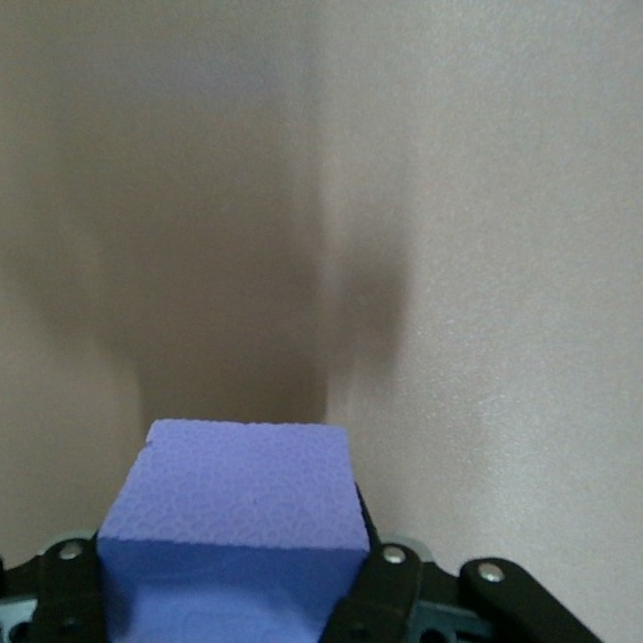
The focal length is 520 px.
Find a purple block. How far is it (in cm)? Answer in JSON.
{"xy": [235, 532], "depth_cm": 11.5}
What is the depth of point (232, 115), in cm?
16.8
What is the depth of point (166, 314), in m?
0.190
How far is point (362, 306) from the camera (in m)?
0.179
